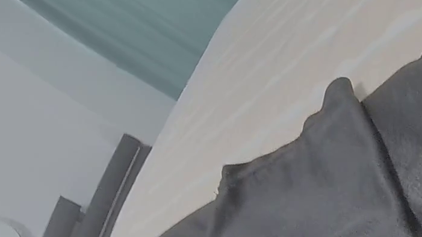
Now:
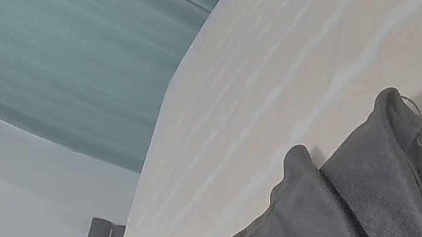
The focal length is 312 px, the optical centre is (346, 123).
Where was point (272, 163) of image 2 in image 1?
[312, 96]
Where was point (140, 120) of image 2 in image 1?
[188, 50]
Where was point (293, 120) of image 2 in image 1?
[342, 58]
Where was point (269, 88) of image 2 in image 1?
[324, 27]
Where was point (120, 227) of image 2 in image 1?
[148, 147]
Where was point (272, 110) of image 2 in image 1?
[323, 47]
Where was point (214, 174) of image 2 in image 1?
[251, 101]
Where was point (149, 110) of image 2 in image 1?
[199, 41]
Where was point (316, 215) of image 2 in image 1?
[346, 143]
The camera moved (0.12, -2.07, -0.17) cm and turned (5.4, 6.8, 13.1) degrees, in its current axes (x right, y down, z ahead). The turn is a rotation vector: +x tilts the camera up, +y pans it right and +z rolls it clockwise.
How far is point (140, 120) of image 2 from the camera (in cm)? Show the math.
Same point in image 1: (188, 50)
Lens distortion: too large to triangulate
Depth ≈ 190.4 cm
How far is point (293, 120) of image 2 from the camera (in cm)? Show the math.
Same point in image 1: (342, 58)
Lens distortion: small
Without the rotation = (342, 58) rotated by (-5.4, -6.8, -13.1) degrees = (294, 94)
Shift in y = 94 - 120 = -26 px
Pixels from centre = 94 - 123 = -29 px
Depth = (focal length × move down - pixels from centre × move ahead) / shift = (312 × (-2.07) - (-29) × (-0.17)) / (-26) = (-645.84 - 4.93) / (-26) = -650.77 / (-26) = 25.0 cm
